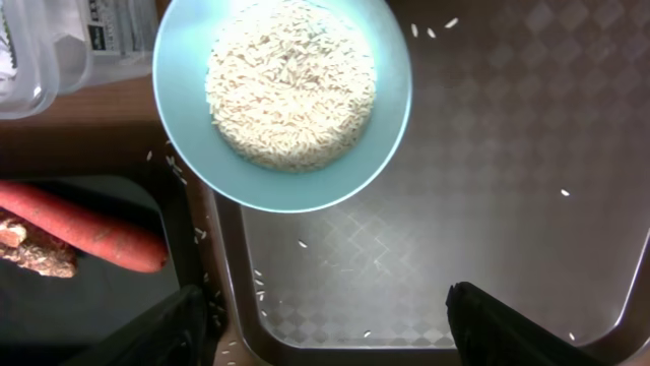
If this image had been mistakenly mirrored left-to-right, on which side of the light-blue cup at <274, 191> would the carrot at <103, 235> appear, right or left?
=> right
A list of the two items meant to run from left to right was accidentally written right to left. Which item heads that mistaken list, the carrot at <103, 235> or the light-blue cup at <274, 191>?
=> the light-blue cup
